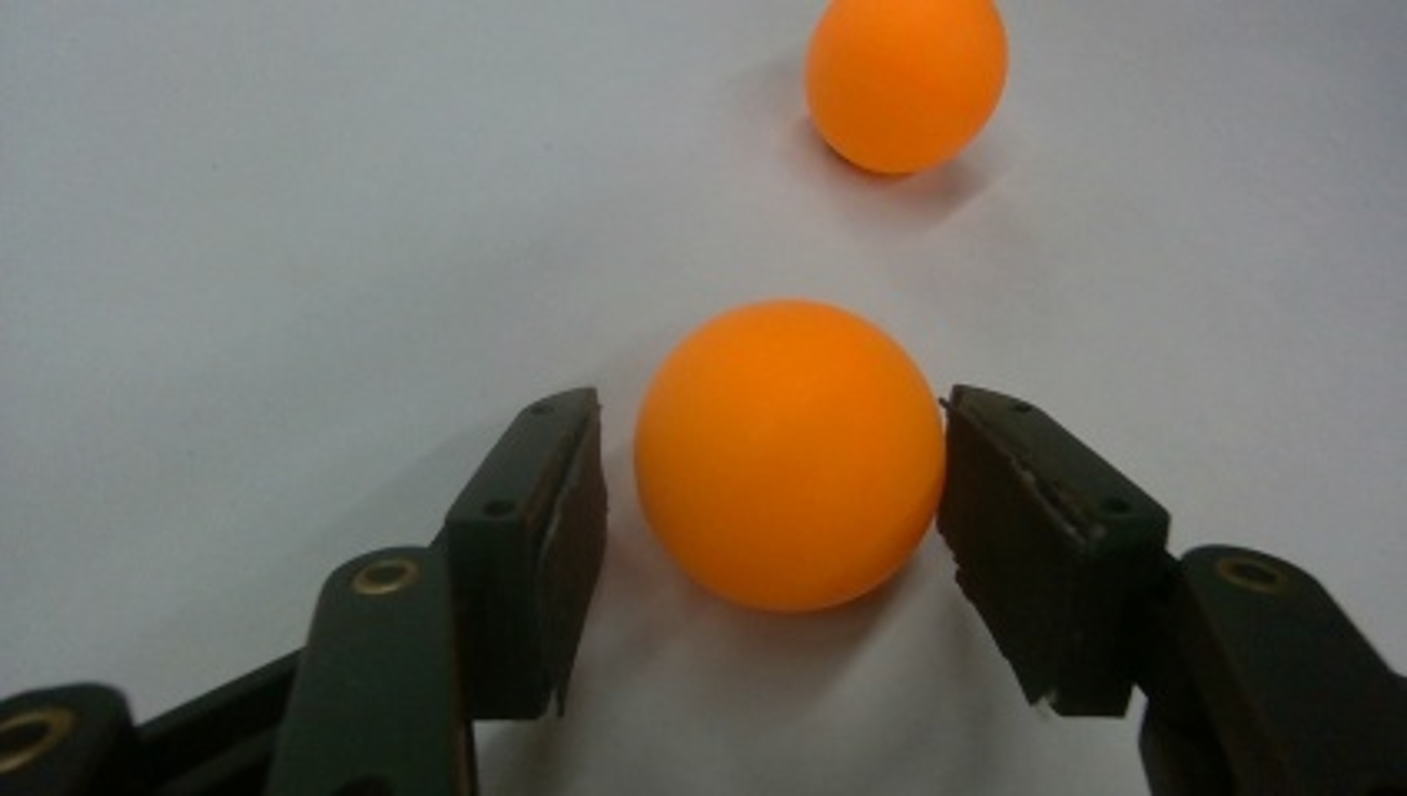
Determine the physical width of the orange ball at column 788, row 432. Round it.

3 centimetres

